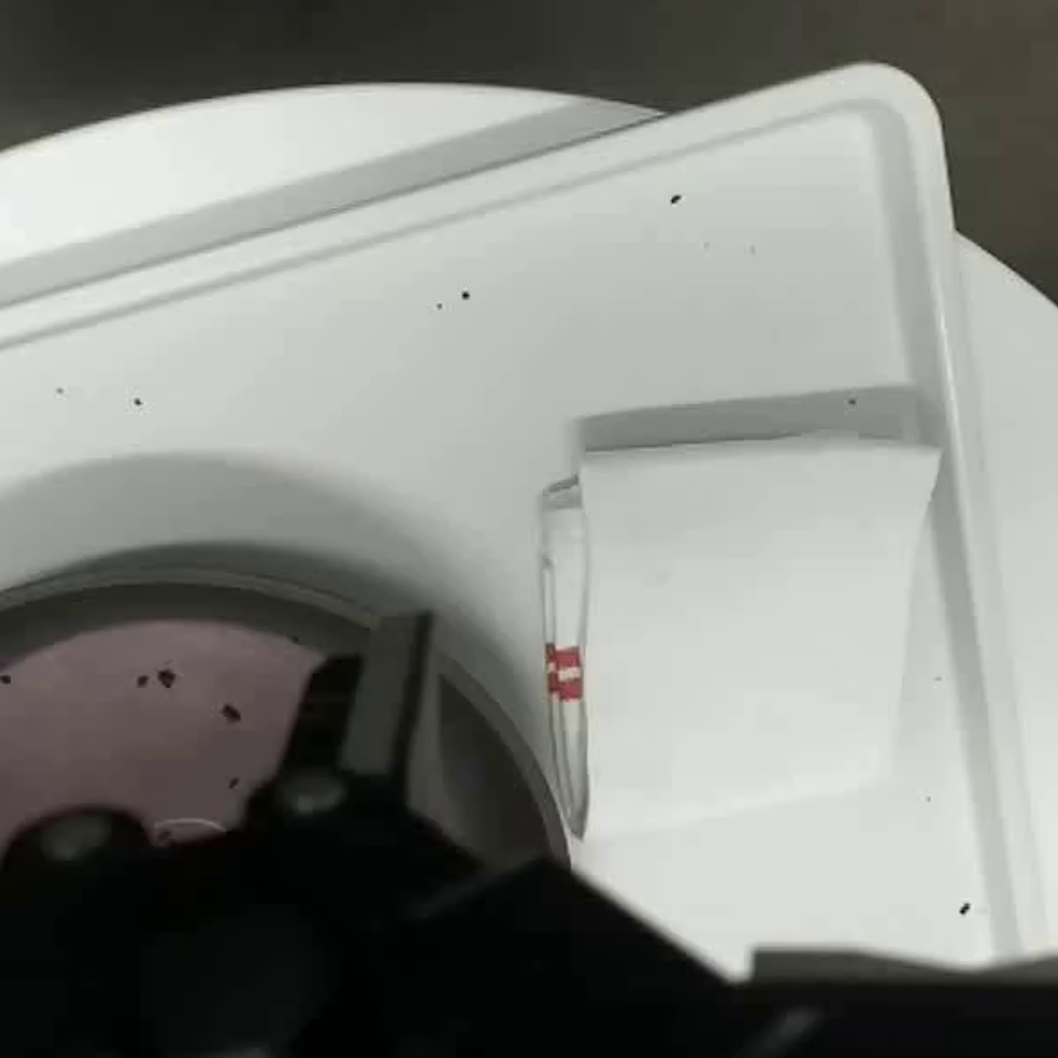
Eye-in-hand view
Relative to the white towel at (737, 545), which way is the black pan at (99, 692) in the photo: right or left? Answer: left
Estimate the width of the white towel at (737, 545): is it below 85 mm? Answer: no
